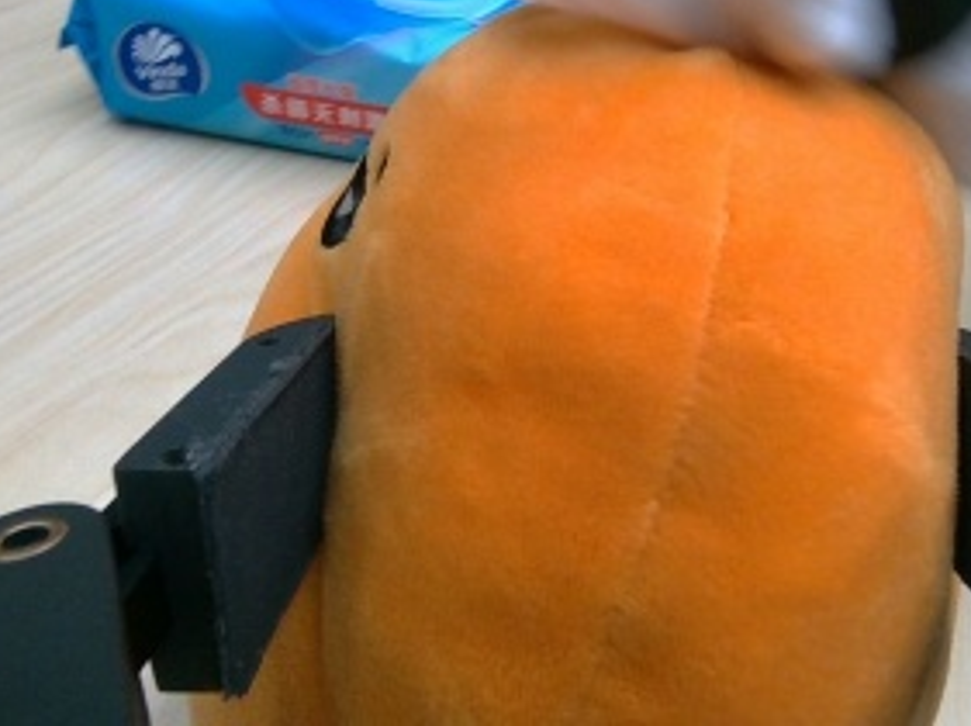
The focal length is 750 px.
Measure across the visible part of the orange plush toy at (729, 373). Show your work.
Physical span ≈ 6.5 cm
Endpoints: (340, 365), (952, 378)
Span in the image = √((952 − 340)² + (378 − 365)²) = 612 px
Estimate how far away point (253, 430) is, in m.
0.069
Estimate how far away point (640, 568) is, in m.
0.069
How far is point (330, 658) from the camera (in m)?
0.079
